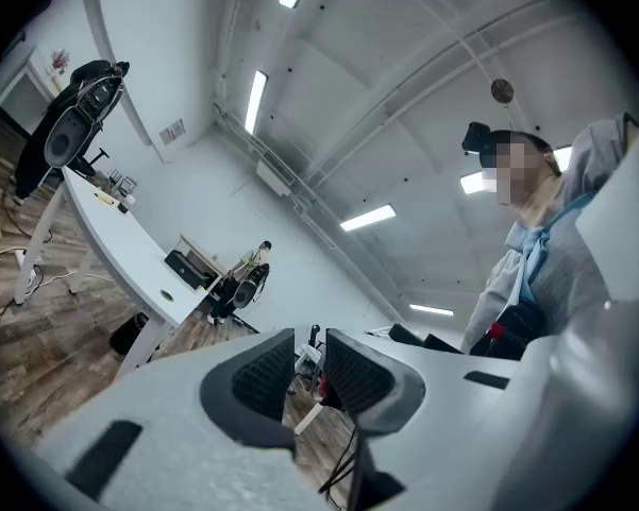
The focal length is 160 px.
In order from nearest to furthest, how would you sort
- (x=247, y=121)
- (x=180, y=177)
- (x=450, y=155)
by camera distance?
(x=450, y=155) < (x=247, y=121) < (x=180, y=177)

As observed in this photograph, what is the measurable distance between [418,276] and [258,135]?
5514 millimetres

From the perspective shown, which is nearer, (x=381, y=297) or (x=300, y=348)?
(x=300, y=348)

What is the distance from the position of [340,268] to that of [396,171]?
9.141ft

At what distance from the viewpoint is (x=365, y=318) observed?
4.75m

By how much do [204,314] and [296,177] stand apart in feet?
9.75

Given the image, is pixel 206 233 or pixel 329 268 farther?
pixel 329 268

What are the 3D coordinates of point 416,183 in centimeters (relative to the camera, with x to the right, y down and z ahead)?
(158.2, -116.6, 227.6)

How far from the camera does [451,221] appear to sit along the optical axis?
2399mm

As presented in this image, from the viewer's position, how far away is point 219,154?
300.7 cm

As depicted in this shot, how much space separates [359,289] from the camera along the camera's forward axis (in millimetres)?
4700

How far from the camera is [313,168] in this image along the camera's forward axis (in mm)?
3090

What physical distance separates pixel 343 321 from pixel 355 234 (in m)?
2.47

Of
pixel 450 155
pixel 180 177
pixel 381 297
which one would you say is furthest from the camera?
pixel 381 297

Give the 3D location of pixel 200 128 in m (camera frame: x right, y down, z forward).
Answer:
(-2.672, -2.904, 2.507)

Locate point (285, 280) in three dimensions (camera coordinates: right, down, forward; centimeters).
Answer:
(-79.0, 59.9, 366.6)

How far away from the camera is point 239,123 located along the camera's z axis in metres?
2.58

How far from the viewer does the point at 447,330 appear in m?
3.84

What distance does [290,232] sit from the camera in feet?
12.43

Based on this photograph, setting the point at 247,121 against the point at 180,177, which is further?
the point at 180,177

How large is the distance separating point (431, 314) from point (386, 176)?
183.56 inches

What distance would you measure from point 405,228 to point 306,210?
227.5 centimetres

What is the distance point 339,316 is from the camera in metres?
4.31
